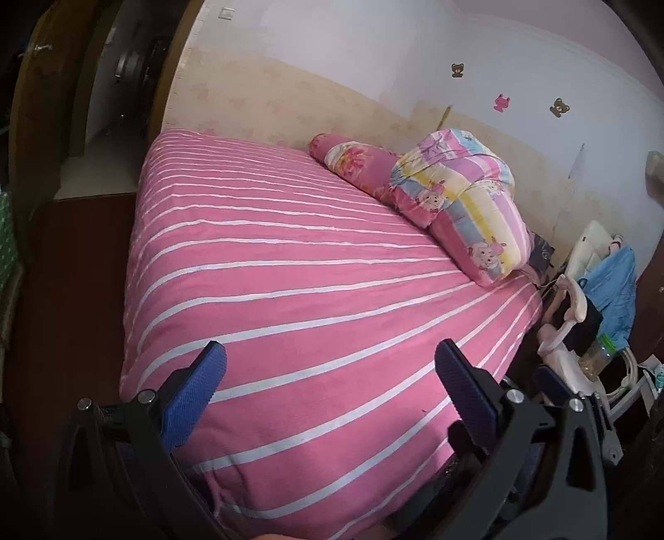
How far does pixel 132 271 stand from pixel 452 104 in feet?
8.232

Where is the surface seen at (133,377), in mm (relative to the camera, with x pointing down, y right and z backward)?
(135, -248, -230)

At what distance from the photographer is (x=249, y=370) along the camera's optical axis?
0.805 feet

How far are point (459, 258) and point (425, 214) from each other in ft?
0.645

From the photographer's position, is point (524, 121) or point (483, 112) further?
point (483, 112)

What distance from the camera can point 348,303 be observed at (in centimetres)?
41.9

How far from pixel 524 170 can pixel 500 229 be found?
1.330 m

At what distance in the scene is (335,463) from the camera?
0.676 feet

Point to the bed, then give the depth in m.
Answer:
(290,270), 0.419 m

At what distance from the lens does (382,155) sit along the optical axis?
42.30 inches

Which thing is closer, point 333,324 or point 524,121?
point 333,324

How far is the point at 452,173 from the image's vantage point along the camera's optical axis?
2.474 feet

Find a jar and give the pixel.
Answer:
(599, 357)

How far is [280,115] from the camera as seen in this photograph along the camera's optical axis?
151.1 centimetres

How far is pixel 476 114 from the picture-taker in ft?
5.310

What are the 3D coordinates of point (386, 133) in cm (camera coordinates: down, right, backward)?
(-126.8, 52.1, -210.4)

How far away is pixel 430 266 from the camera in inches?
27.04

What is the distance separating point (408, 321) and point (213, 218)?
0.410 m
